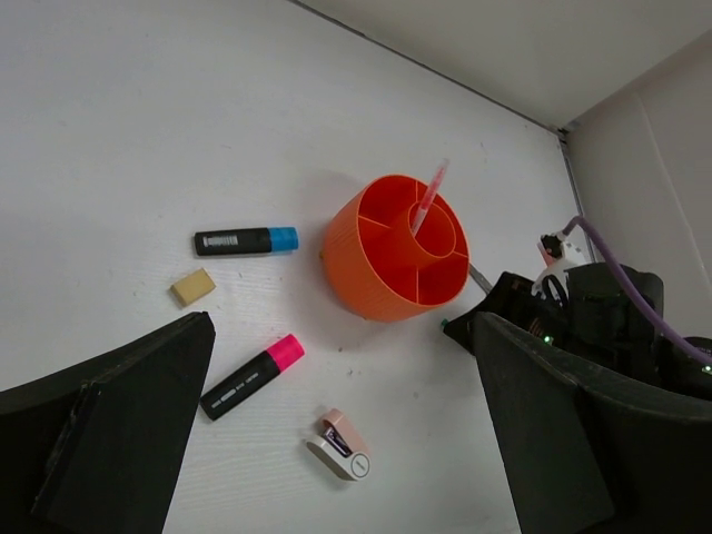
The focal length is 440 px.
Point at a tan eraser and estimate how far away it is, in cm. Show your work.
Pixel: (196, 284)
Edge pixels: (176, 297), (209, 277)
Size in pixels = √((209 - 176)² + (297 - 277)²) = 39 px
Actual size ≈ 3.4 cm
Distance from the camera = focal length · actual size / size in pixels = 440 · 3.4 / 39 = 38.4 cm
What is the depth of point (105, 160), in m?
0.40
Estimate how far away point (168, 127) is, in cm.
44.3
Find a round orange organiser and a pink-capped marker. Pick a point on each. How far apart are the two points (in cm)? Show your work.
Round orange organiser: at (431, 260), depth ≈ 42.7 cm
Pink-capped marker: at (278, 358), depth ≈ 40.7 cm
Difference in the image plane ≈ 17.2 cm
Depth difference = 42.7 - 40.7 = 2.0 cm
Total distance = √(difference in the image plane² + depth difference²) = √(17.2² + 2.0²) = 17.3 cm
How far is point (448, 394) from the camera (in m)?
0.53
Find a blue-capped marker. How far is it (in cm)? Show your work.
Pixel: (246, 239)
Edge pixels: (195, 243), (297, 239)
Size in pixels = √((297 - 195)² + (243 - 239)²) = 102 px
Actual size ≈ 10.3 cm
Distance from the camera = focal length · actual size / size in pixels = 440 · 10.3 / 102 = 44.4 cm
